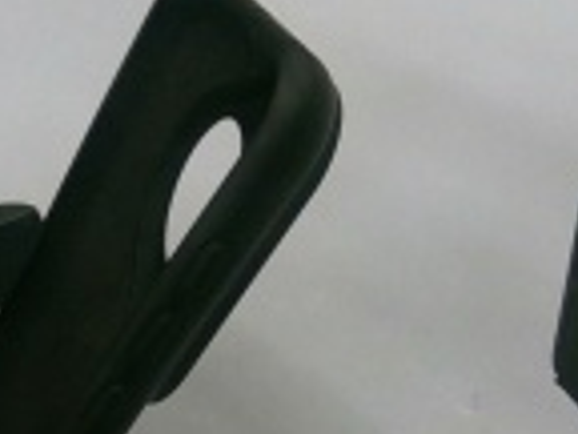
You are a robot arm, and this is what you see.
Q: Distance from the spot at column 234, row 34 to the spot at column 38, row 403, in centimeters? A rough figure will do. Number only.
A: 9
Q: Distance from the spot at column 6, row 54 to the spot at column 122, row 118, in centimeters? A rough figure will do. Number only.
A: 25
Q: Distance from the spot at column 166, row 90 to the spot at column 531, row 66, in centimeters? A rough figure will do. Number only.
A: 17
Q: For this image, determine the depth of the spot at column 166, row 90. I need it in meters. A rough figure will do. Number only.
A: 0.18
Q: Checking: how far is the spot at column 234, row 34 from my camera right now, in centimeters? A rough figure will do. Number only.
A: 16
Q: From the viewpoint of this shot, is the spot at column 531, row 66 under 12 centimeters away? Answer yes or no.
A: no
